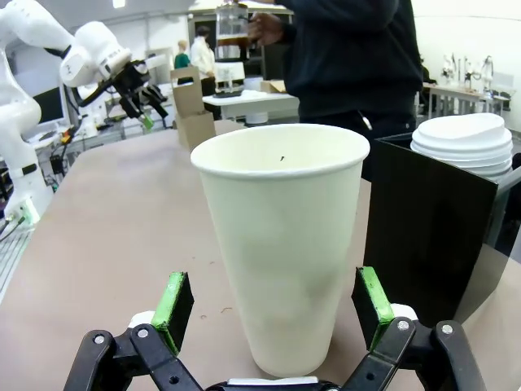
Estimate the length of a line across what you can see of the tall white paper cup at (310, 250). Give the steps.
True size ≈ 13.6 cm
Opposite edges: (271, 125), (334, 327)
Size in pixels = √((334 - 271)² + (327 - 125)²) = 212 px
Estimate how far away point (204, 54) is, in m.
4.071
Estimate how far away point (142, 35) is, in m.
5.367
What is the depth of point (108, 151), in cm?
90.8
